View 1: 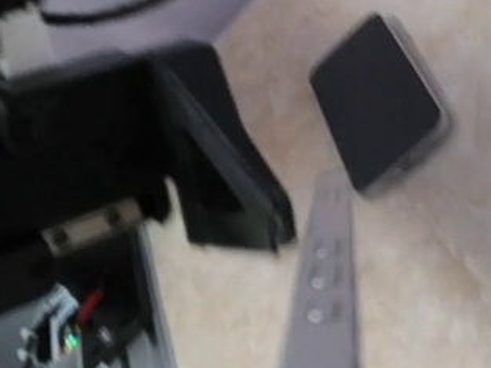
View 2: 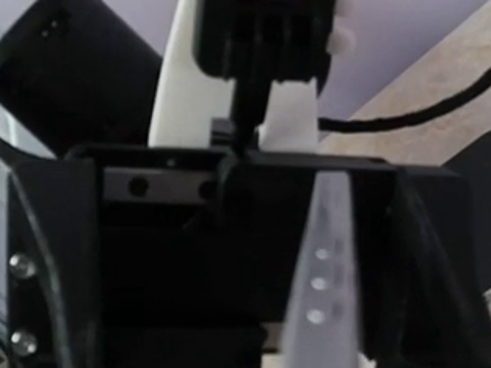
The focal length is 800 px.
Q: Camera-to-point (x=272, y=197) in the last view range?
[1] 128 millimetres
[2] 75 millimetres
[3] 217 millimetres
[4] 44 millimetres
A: [3] 217 millimetres
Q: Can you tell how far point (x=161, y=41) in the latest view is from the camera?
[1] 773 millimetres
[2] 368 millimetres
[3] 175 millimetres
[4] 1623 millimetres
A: [1] 773 millimetres
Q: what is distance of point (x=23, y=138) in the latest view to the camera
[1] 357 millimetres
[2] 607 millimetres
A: [1] 357 millimetres
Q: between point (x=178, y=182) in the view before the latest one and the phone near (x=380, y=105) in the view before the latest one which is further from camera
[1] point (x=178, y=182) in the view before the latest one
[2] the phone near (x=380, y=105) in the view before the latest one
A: [2] the phone near (x=380, y=105) in the view before the latest one
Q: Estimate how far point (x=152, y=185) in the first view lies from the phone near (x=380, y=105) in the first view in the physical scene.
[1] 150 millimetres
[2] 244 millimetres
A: [2] 244 millimetres
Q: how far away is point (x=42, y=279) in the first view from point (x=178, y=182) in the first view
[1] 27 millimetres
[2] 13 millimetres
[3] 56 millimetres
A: [3] 56 millimetres
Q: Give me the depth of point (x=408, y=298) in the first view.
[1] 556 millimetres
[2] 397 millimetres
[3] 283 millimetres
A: [2] 397 millimetres
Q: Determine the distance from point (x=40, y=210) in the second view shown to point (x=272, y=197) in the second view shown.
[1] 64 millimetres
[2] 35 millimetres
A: [1] 64 millimetres
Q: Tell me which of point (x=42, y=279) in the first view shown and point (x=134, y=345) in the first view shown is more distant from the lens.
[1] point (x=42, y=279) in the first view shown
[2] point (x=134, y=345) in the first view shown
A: [2] point (x=134, y=345) in the first view shown
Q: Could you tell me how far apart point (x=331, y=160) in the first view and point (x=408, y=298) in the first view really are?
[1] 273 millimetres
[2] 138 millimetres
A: [2] 138 millimetres
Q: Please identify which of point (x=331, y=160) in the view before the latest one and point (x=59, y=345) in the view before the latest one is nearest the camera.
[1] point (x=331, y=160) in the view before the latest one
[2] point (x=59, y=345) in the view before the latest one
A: [1] point (x=331, y=160) in the view before the latest one
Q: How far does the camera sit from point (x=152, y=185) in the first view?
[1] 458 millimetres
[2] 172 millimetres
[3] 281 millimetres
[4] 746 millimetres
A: [3] 281 millimetres
